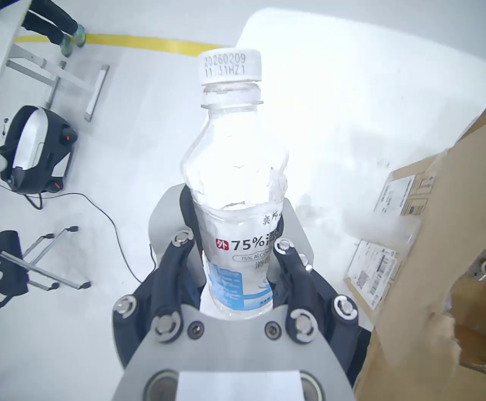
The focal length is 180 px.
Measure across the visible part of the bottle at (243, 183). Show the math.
Physical size ~ 5.4 cm
Edges: (185, 181), (286, 185)
Size in pixels = sqrt((286 - 185)**2 + (185 - 181)**2) = 101 px
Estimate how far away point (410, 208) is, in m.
0.243
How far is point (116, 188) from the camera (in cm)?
134.6
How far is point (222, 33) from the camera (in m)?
1.150
